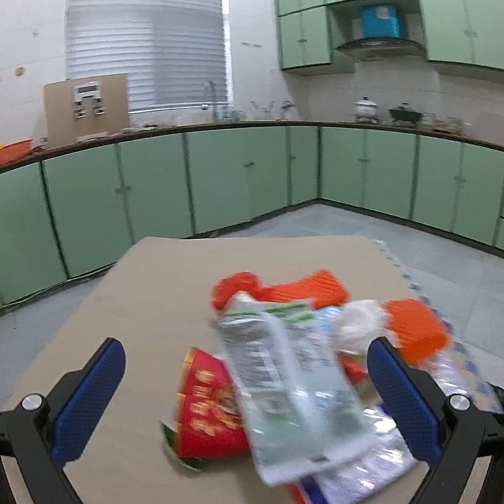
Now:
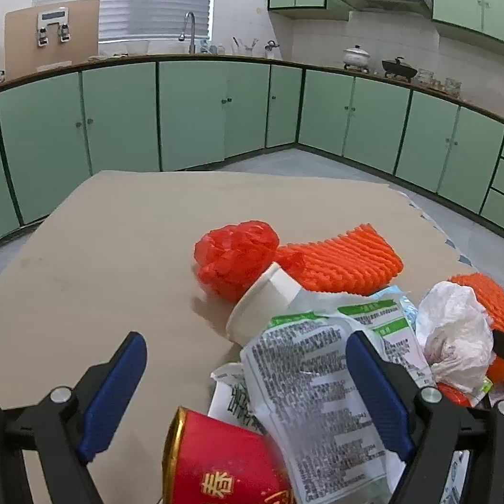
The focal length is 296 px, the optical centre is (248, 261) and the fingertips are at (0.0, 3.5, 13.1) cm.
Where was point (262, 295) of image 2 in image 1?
[231, 307]
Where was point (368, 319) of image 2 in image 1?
[284, 315]
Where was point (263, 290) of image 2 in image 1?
[233, 305]
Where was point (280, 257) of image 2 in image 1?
[258, 292]
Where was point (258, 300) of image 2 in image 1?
[229, 310]
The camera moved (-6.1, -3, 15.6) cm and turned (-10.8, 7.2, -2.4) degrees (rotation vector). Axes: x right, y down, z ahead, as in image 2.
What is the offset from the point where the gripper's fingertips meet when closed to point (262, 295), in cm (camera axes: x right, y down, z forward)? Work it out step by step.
Same point in image 1: (231, 307)
Lens distortion: small
Without the rotation = (231, 307) rotated by (10.8, -7.2, 2.4) degrees = (193, 250)
Shift in x = 193 − 262 = -69 px
Pixels from centre = 193 − 248 = -55 px
Depth = (focal length × move right − pixels from centre × move ahead) / shift = (296 × (-6.1) − (-55) × 15.6) / (-69) = (-1805.6 − (-858)) / (-69) = -947.6 / (-69) = 13.7 cm
Right of the camera = (x − centre x) × depth / focal length = (262 − 248) × 13.7 / 296 = 0.6 cm
Down from the camera = (y − centre y) × depth / focal length = (295 − 261) × 13.7 / 296 = 1.6 cm
From the fingertips = (right, down, depth) − fingertips = (0.6, 1.6, 13.7) − (0.0, 3.5, 13.1) = (0.6, -1.9, 0.6) cm
If I closed now, would that point be between the fingertips? maybe
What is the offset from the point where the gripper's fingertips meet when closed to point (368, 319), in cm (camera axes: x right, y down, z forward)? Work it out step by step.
Same point in image 1: (284, 315)
Lens distortion: small
Without the rotation = (284, 315) rotated by (10.8, -7.2, 2.4) degrees = (245, 259)
Shift in x = 245 − 368 = -123 px
Pixels from centre = 245 − 248 = -3 px
Depth = (focal length × move right − pixels from centre × move ahead) / shift = (296 × (-6.1) − (-3) × 15.6) / (-123) = (-1805.6 − (-46.8)) / (-123) = -1758.8 / (-123) = 14.3 cm
Right of the camera ≈ 6.3 cm
Down from the camera ≈ 3.1 cm
From the fingertips = (right, down, depth) − fingertips = (6.3, 3.1, 14.3) − (0.0, 3.5, 13.1) = (6.3, -0.4, 1.2) cm
If I closed now, would that point be between the fingertips? no
